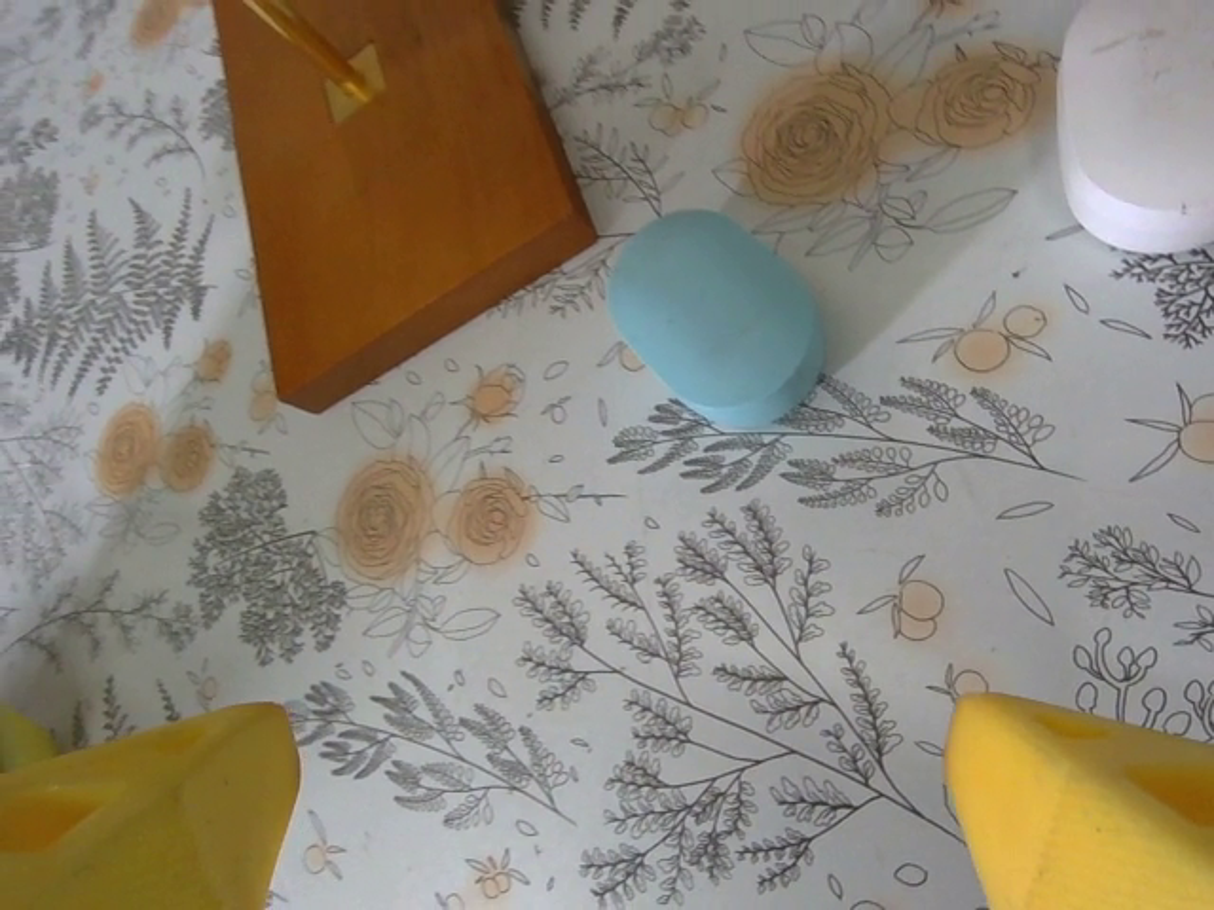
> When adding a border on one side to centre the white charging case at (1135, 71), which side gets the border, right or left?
right
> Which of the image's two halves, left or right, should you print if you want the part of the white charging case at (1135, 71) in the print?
right
